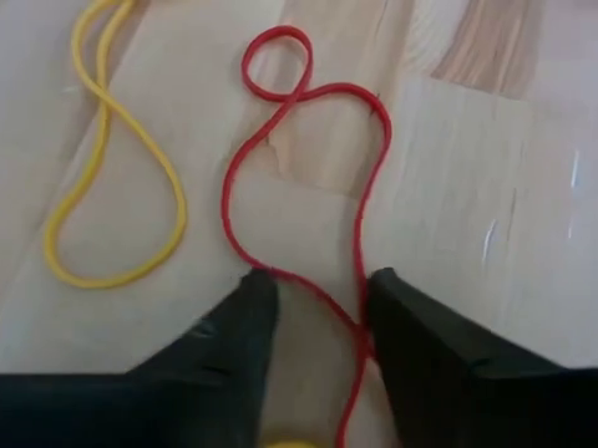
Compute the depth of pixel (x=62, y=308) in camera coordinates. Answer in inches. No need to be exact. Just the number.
3
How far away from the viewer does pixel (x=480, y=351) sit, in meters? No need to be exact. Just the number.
0.06
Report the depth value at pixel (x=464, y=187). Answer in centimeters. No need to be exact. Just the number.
10
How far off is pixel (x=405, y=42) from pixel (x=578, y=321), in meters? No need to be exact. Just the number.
0.08
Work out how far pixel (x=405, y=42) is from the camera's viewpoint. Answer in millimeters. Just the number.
111
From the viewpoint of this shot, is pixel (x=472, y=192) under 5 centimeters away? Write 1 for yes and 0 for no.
0
